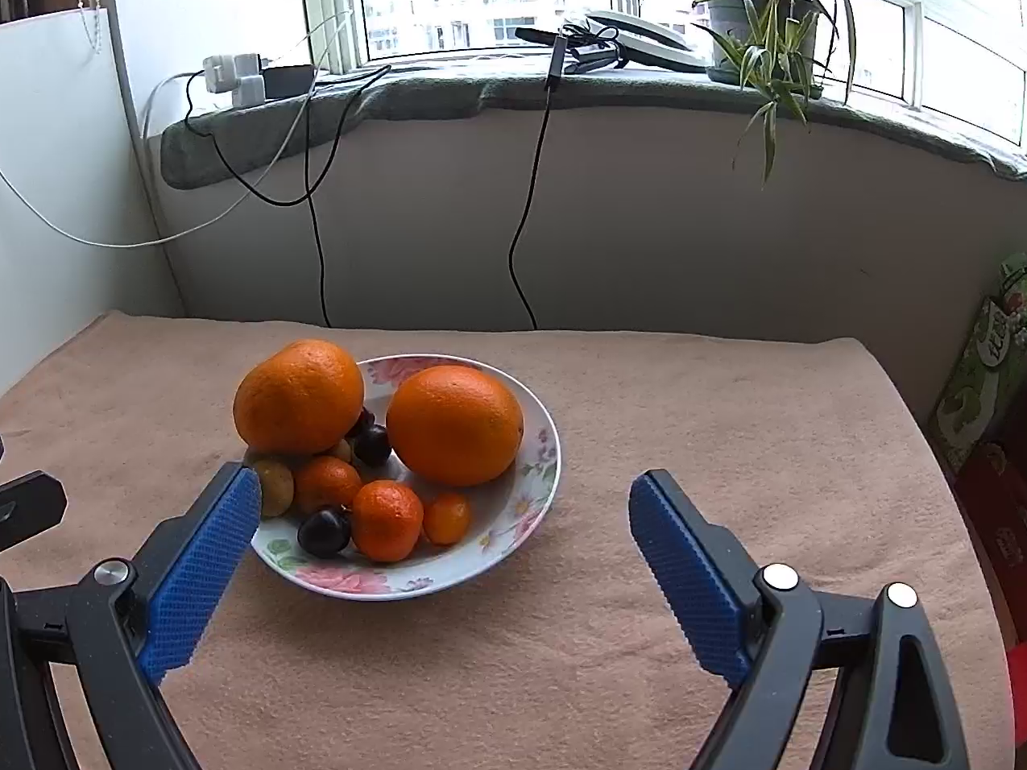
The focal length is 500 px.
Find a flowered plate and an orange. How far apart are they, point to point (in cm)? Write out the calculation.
Flowered plate: pixel (511, 504), depth ~ 23.8 cm
Orange: pixel (453, 421), depth ~ 23.9 cm
Offset across the image ~ 5.2 cm
Depth offset = 23.9 - 23.8 = 0.1 cm
Total distance = sqrt(offset across the image**2 + depth offset**2) = sqrt(5.2**2 + 0.1**2) = 5.2 cm
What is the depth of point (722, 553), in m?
0.073
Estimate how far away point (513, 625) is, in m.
0.198
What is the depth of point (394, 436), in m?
0.260
